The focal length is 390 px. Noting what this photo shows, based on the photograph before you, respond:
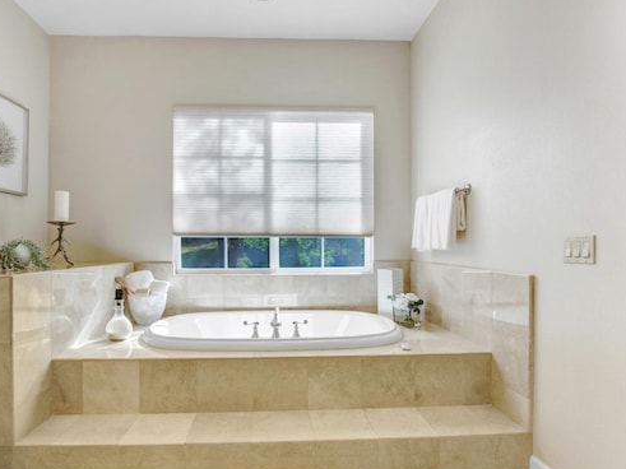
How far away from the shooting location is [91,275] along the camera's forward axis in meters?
2.37

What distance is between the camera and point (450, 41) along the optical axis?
2.67 metres

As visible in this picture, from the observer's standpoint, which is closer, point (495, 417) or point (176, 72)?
point (495, 417)

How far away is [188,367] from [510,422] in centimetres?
162

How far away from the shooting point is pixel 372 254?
329cm

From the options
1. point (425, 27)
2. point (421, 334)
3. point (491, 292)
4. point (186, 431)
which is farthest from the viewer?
point (425, 27)

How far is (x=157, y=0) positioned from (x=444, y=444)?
10.3ft

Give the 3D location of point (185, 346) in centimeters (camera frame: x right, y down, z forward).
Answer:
(-70, 61, 210)

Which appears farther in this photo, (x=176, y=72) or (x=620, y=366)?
(x=176, y=72)

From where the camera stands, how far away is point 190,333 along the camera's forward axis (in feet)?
9.03

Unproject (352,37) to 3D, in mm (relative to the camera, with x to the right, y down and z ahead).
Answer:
(306, -1568, 3218)

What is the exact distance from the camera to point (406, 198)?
3.32 m

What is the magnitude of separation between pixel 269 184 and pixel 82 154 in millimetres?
1502

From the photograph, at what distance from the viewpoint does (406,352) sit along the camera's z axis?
7.02 feet

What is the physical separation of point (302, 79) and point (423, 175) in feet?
4.03

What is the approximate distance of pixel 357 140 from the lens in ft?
10.7

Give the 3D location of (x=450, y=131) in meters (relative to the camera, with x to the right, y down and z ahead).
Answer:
(0.90, -0.67, 2.68)

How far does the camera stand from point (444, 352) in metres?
2.15

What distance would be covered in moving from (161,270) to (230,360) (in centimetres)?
135

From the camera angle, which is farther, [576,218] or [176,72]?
[176,72]

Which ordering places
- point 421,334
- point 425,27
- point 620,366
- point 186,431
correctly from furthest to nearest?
point 425,27, point 421,334, point 186,431, point 620,366

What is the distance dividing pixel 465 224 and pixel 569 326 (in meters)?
0.93

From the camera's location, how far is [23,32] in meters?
2.70
